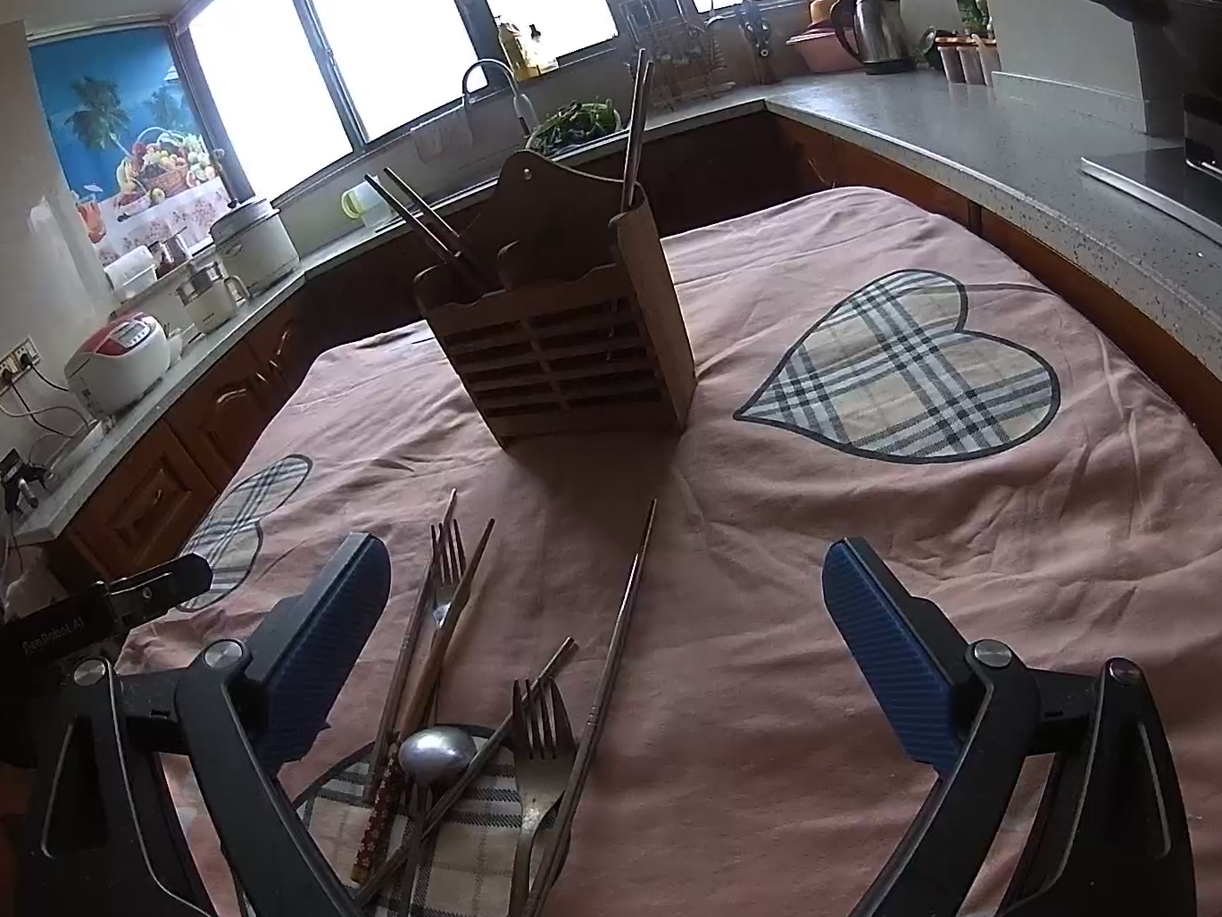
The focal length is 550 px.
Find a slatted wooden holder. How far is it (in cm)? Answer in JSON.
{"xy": [579, 344], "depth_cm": 32.9}
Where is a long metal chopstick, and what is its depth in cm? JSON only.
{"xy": [594, 727], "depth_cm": 19.1}
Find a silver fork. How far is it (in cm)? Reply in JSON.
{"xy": [544, 746], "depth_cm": 19.2}
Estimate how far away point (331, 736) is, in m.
0.218
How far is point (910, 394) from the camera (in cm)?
28.3
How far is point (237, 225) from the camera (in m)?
1.496
